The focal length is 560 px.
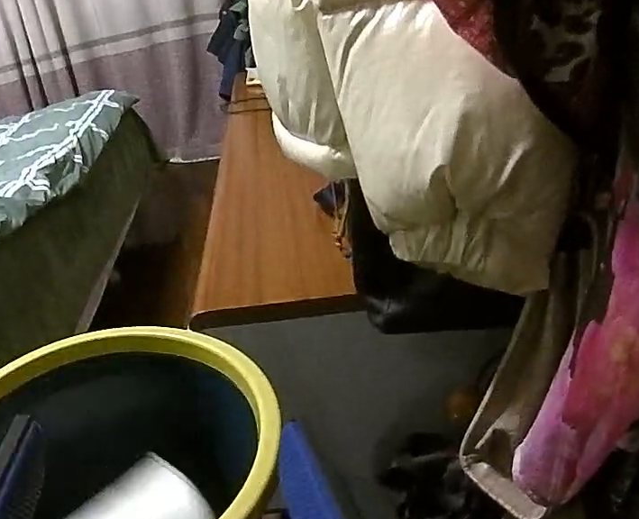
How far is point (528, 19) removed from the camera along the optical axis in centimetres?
16.6

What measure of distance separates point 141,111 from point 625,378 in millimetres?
2879

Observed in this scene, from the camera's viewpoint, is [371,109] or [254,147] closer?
[371,109]

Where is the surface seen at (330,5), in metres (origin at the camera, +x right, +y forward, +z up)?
(0.011, 0.248, 0.121)

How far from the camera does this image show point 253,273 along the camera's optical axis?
0.70m

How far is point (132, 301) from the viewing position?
5.971 ft

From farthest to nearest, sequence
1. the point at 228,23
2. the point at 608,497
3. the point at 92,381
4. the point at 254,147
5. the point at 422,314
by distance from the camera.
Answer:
the point at 228,23
the point at 254,147
the point at 422,314
the point at 92,381
the point at 608,497

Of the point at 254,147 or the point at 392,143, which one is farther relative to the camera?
the point at 254,147

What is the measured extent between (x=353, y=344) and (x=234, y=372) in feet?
1.06

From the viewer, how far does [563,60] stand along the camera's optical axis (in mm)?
174

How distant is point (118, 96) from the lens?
2012mm

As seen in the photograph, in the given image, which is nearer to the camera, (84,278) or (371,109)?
(371,109)

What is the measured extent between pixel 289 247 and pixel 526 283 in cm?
52.3

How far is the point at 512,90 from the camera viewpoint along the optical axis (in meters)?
0.20

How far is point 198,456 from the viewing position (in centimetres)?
39.9

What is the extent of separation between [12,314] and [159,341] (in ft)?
2.54

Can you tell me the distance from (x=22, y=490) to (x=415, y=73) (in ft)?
0.69

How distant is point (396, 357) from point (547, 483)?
0.44 meters

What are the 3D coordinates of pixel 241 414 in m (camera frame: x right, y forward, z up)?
(-0.048, 0.346, -0.099)

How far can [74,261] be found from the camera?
1.30 metres

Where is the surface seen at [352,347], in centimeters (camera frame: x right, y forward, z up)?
(4.1, 65.6, -10.2)

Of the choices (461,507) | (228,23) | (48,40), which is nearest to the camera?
(461,507)

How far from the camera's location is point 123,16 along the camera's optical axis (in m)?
2.56
